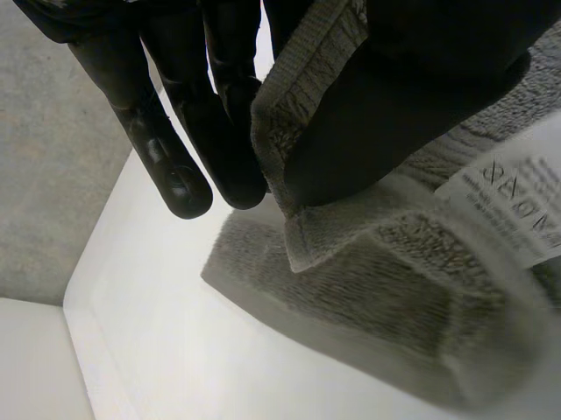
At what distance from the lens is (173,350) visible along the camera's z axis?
1.079ft

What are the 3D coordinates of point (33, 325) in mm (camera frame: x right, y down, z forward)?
(-398, 181, 547)

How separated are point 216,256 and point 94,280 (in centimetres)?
34.8

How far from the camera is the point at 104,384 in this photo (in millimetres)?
408

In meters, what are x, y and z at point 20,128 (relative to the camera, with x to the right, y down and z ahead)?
(-0.437, -0.142, 0.571)

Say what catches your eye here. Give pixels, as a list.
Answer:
- white tag (509,208)
- grey towel (394,290)

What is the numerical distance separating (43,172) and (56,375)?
0.347m

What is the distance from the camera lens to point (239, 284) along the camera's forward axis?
0.945ft

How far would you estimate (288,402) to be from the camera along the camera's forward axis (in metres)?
0.219

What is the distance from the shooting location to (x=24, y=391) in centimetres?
40.3

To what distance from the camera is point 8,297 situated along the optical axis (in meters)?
0.610

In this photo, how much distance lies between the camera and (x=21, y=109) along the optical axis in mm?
566

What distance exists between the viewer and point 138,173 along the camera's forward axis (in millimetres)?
597

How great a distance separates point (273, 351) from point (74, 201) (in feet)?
1.862

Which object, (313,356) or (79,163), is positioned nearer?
(313,356)

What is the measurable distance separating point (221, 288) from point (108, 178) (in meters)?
0.479

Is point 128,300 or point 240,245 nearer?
point 240,245

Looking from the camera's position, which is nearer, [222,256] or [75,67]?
[222,256]
